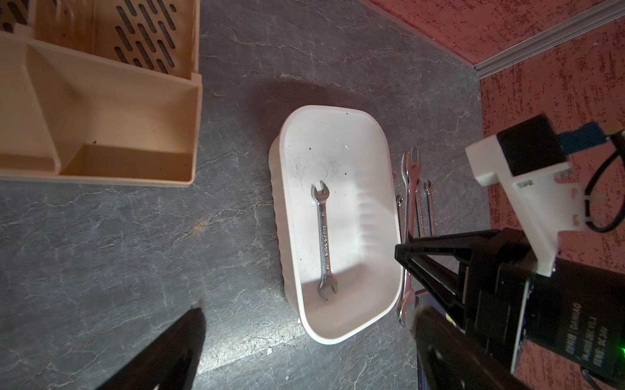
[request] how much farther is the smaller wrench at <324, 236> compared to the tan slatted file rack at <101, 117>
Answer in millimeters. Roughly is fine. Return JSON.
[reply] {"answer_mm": 118}
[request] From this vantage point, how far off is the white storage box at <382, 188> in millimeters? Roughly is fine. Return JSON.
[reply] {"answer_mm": 315}
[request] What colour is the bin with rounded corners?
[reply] The bin is white.
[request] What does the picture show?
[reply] A gripper is at work over a dark grey surface with wrenches, a plastic bin and a tan slatted organizer.
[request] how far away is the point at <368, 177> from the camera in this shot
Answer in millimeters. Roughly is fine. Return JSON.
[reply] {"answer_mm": 334}
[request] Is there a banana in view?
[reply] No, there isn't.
